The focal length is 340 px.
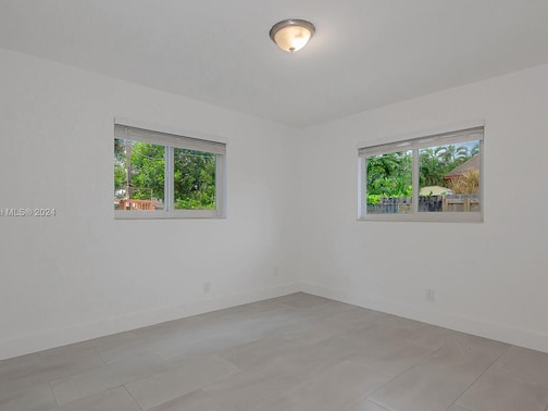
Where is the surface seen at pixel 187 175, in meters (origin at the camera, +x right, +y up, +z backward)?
(-1.00, 0.34, -3.88)

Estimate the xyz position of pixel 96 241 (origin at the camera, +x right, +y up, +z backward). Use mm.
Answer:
(-1652, -339, -3079)

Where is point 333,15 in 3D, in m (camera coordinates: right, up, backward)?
(0.38, 1.23, -2.24)

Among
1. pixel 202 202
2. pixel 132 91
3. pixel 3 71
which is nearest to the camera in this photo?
pixel 3 71

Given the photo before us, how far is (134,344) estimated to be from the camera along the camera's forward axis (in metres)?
2.88

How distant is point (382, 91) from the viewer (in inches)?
141

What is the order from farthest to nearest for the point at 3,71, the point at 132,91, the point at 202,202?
the point at 202,202
the point at 132,91
the point at 3,71

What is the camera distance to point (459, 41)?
8.46 ft

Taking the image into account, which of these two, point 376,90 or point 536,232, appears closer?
point 536,232

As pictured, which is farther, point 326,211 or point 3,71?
point 326,211

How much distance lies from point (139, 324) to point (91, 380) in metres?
1.07

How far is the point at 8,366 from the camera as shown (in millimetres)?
2416

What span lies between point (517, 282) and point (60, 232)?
159 inches

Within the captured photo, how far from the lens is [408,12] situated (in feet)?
7.29

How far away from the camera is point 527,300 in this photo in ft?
9.79

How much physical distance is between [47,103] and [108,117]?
19.4 inches

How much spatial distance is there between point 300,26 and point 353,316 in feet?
9.57

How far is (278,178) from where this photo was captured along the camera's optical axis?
4791mm

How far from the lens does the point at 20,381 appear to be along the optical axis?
2203 millimetres

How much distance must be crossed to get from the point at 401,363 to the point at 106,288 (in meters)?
2.65

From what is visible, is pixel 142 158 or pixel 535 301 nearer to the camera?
pixel 535 301

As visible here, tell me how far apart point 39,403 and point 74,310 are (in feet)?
3.56

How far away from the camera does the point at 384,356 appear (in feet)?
8.90
